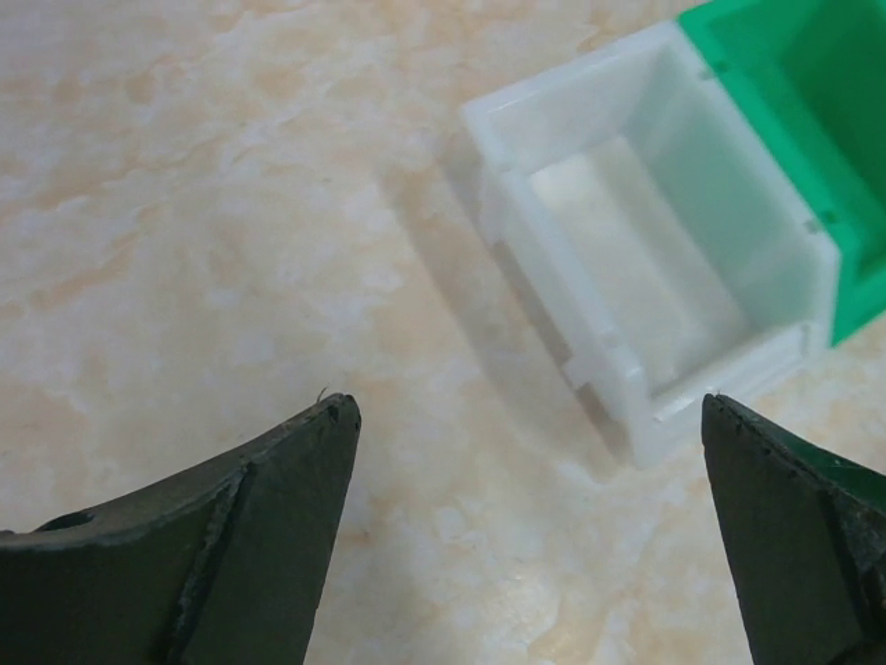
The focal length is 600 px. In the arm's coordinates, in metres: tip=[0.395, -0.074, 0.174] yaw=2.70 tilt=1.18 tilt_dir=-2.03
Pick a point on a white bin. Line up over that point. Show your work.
White bin: at (645, 211)
Spot straight below the gripper: (509, 467)
Offset right in the picture: about 0.077 m
Offset up in the picture: about 0.146 m
Picture right, in the arm's axes = (cos(yaw), sin(yaw)) = (cos(2.70), sin(2.70)) = (-0.904, 0.427)
Picture up, in the arm's axes = (-sin(yaw), cos(yaw)) = (-0.427, -0.904)
Move = offset right * picture right + offset up * picture up = 0.077 * (-0.904, 0.427) + 0.146 * (-0.427, -0.904) = (-0.132, -0.099) m
Target = tip + move = (0.395, -0.074) + (-0.132, -0.099) = (0.263, -0.173) m
Length of the move = sqrt((-0.132)^2 + (-0.099)^2) = 0.165 m
Lined up to begin with (within 0.02 m)? 0.165 >= 0.02, so no
